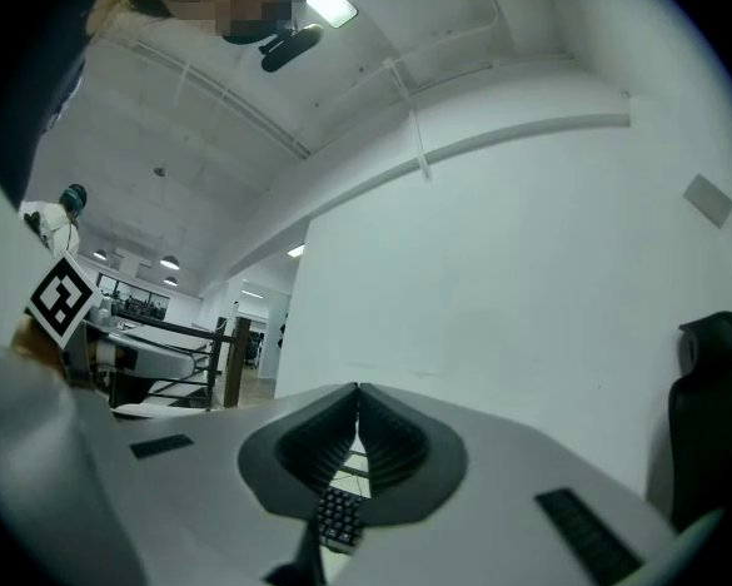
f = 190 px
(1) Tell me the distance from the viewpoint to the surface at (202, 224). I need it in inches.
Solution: 162.6 in.
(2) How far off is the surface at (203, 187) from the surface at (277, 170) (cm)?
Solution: 199.0 cm.
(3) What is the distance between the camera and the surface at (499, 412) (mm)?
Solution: 454 mm.
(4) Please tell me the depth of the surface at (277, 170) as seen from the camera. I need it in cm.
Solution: 273.2 cm.
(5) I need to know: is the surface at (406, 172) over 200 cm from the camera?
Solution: No.
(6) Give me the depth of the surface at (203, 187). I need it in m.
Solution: 2.941 m.
